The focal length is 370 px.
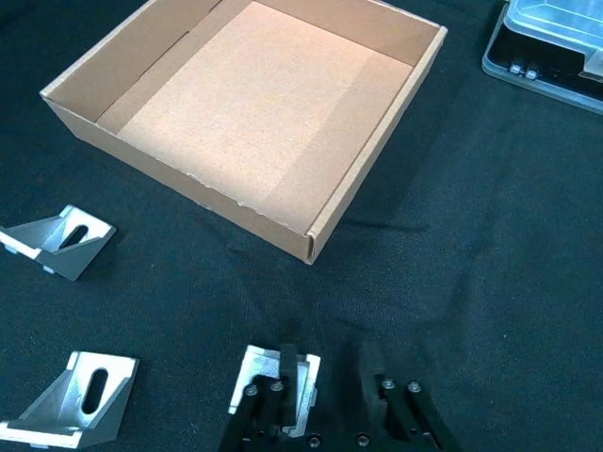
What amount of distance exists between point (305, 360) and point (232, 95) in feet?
0.693

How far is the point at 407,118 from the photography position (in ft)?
0.932

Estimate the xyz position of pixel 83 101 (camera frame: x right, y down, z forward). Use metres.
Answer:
(-0.151, -0.087, 0.255)

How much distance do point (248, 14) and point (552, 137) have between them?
27.2 centimetres

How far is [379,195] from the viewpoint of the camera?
0.830 ft

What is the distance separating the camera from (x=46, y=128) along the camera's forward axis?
26.8 cm

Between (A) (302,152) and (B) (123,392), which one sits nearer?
(B) (123,392)

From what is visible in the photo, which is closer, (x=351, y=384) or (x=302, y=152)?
(x=351, y=384)

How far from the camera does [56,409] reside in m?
0.180

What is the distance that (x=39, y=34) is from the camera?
30.9 cm

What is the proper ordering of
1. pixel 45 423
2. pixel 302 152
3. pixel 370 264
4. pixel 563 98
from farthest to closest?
1. pixel 563 98
2. pixel 302 152
3. pixel 370 264
4. pixel 45 423

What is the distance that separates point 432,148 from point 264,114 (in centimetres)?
12.8

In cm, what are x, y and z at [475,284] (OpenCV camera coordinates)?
(10.8, 3.6, 22.8)

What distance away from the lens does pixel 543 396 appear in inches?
7.96

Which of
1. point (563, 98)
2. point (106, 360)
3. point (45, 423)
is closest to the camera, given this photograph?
point (45, 423)

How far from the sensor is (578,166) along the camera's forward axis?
10.69 inches

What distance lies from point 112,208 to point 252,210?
0.103 metres

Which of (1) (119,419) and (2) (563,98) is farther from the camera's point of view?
(2) (563,98)

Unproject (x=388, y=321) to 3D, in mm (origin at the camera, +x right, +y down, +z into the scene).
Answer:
(51, 55, 216)

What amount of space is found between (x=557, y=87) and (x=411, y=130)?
0.414ft

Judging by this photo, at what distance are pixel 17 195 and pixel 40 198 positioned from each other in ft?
0.053

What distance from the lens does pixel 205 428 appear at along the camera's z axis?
0.622 feet

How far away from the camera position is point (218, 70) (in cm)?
29.7
